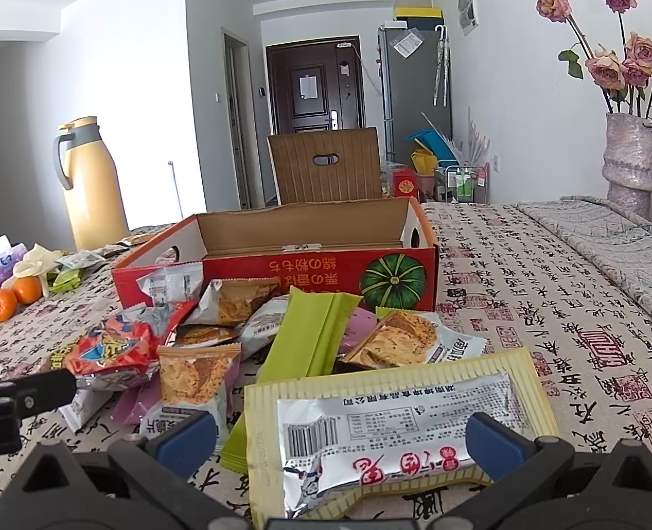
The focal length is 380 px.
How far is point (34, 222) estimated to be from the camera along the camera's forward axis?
311.9 cm

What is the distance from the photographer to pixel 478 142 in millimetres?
2191

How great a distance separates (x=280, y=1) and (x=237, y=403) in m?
5.046

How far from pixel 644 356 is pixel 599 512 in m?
0.307

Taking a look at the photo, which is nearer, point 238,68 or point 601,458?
point 601,458

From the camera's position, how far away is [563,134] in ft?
3.575

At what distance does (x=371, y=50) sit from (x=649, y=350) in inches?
194.92

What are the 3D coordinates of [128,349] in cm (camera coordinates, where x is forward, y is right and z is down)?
(22.4, -13.1, 5.1)

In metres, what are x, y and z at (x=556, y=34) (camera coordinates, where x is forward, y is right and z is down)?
(0.981, 0.773, -0.850)

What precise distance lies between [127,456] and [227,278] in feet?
0.923

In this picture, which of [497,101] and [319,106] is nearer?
[497,101]

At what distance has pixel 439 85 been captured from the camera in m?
2.858

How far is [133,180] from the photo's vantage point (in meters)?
2.916

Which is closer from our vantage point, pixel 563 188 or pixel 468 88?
pixel 563 188

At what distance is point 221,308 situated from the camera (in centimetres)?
31.5

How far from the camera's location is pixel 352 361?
235mm

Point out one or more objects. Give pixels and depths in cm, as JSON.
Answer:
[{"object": "long green packet", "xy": [313, 337], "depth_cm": 23.8}, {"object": "flat yellow packet", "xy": [393, 406], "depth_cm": 19.3}]

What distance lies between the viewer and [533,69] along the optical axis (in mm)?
1241
